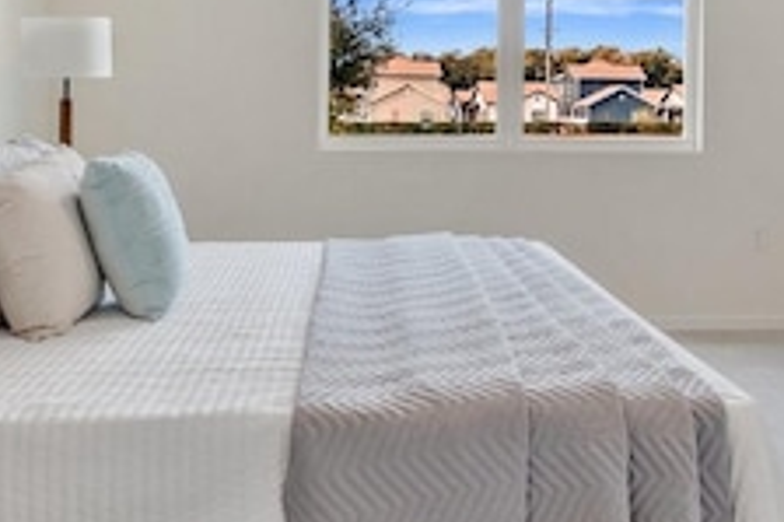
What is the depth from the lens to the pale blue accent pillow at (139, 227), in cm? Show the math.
Opposite edges: (108, 155), (159, 319)
Actual span across the view ≈ 38.4 cm
Span in pixels = √((159 - 108)² + (319 - 155)²) = 172 px
Focal length ≈ 1080 px
Distance from the camera = focal length × actual span / span in pixels = 1080 × 38.4 / 172 = 241.1 cm
